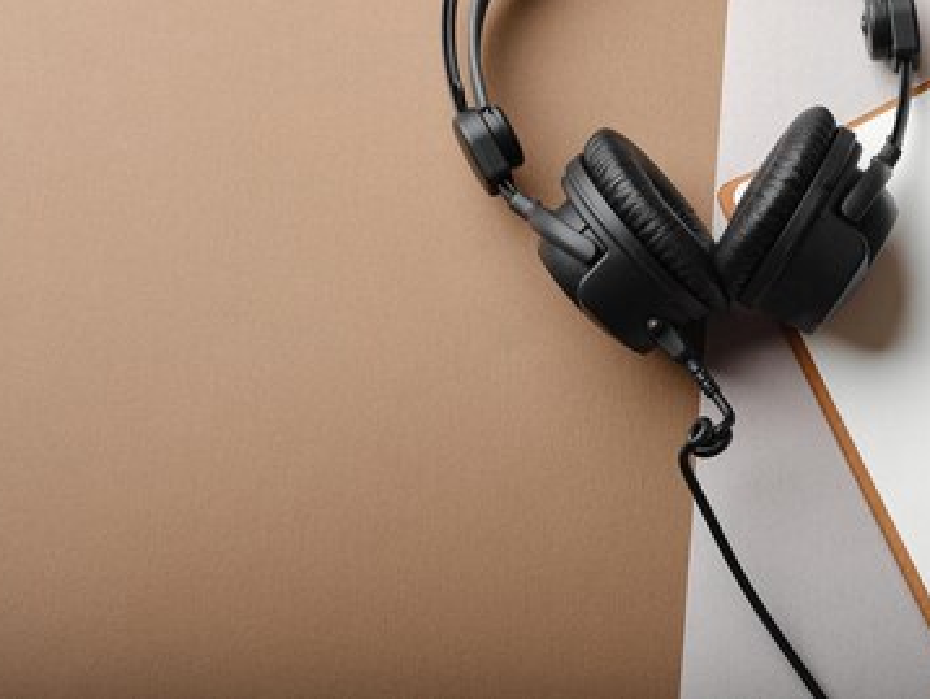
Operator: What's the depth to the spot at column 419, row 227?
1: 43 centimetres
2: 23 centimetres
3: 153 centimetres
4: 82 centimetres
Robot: 4
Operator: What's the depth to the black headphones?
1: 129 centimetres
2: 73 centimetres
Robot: 2
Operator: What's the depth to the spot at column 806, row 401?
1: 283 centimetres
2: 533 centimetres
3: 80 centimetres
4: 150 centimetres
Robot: 3
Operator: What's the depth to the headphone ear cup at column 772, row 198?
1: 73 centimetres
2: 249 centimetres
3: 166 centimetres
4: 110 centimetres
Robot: 1
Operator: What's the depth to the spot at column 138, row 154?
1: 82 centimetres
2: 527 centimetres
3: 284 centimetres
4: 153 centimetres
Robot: 1
